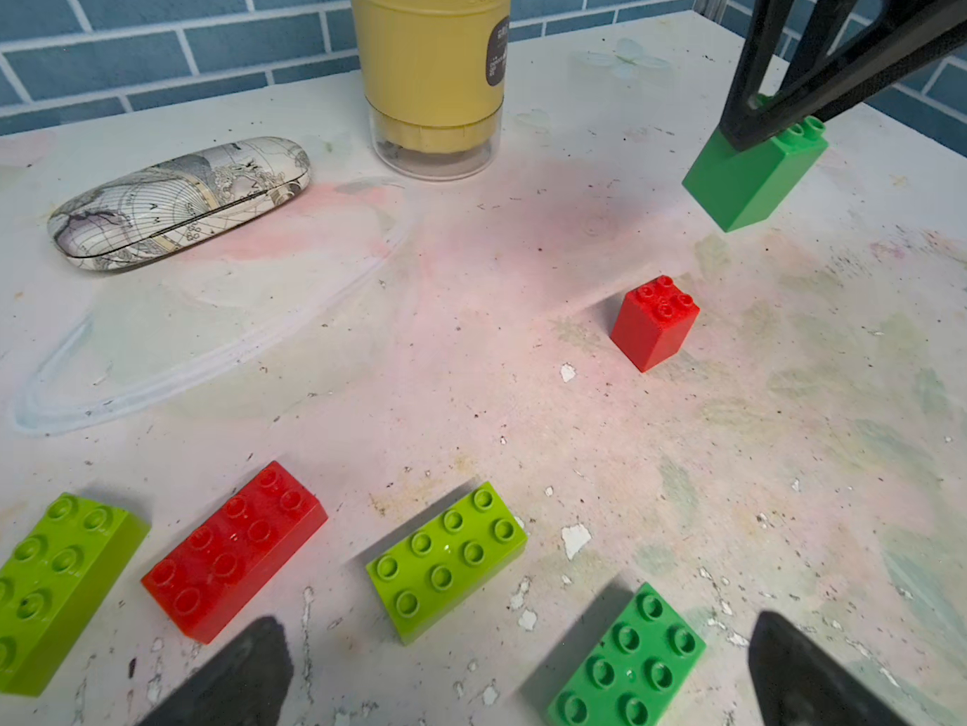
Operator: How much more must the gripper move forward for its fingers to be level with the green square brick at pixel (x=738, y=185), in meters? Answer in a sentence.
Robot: The forward distance from the fingertips along the gripper's axis to the green square brick at pixel (x=738, y=185) is 0.142 m.
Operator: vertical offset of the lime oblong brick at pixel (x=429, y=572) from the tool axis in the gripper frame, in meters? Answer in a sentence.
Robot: For the arm to point straight at the lime oblong brick at pixel (x=429, y=572), its up/down shift in the gripper's own frame is 0.080 m down.
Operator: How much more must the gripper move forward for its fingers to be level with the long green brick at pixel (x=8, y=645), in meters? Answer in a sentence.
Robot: The forward distance from the fingertips along the gripper's axis to the long green brick at pixel (x=8, y=645) is 0.046 m.
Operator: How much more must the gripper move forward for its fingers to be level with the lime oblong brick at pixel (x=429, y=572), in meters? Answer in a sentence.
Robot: The forward distance from the fingertips along the gripper's axis to the lime oblong brick at pixel (x=429, y=572) is 0.077 m.
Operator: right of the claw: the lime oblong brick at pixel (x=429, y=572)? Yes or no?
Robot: No.
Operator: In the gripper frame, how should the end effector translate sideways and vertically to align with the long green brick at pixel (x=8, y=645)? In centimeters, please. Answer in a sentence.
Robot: The alignment correction needed for the long green brick at pixel (x=8, y=645) in the gripper's own frame is 18.7 cm to the left and 7.9 cm down.
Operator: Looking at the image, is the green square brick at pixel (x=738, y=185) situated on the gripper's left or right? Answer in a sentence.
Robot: Relative to my fingers, the green square brick at pixel (x=738, y=185) is on my right.
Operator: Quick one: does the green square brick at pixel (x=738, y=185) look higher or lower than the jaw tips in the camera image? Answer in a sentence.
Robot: In the camera image, the green square brick at pixel (x=738, y=185) appears higher than the jaw tips.
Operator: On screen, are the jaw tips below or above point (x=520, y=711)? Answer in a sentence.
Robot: The jaw tips appear above point (x=520, y=711) in the photo.
